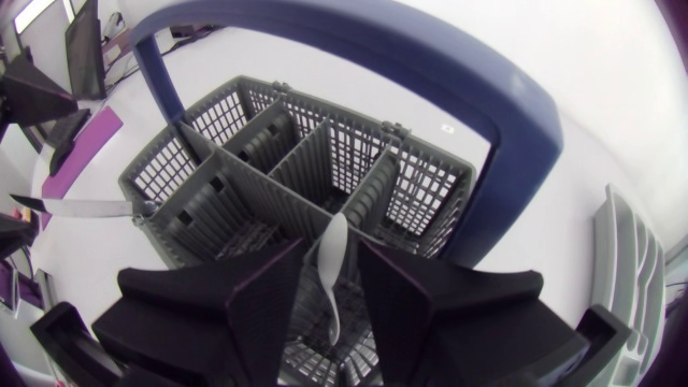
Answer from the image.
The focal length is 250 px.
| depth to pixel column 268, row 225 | 8.2 in. |
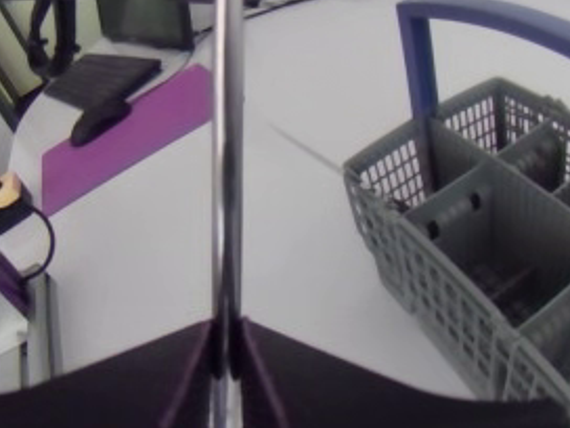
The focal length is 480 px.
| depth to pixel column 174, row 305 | 17.1 in. |
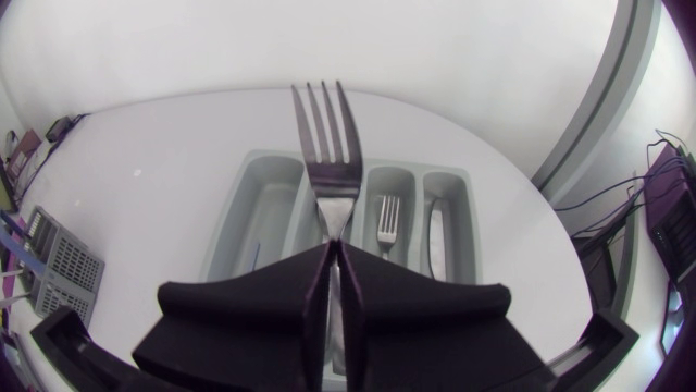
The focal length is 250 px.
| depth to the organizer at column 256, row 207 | 12.6 in. |
